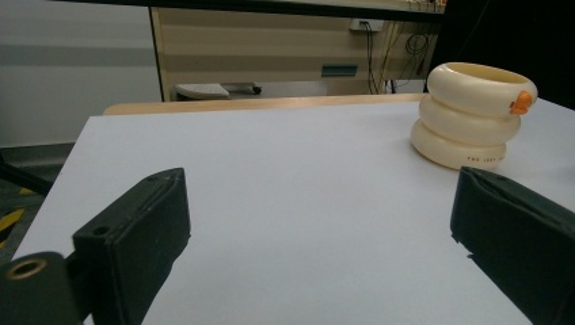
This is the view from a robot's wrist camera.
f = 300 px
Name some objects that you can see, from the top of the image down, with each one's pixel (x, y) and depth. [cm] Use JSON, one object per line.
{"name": "white power outlet", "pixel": [355, 23], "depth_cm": 144.8}
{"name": "cream ribbed cup", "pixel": [469, 114], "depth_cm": 29.5}

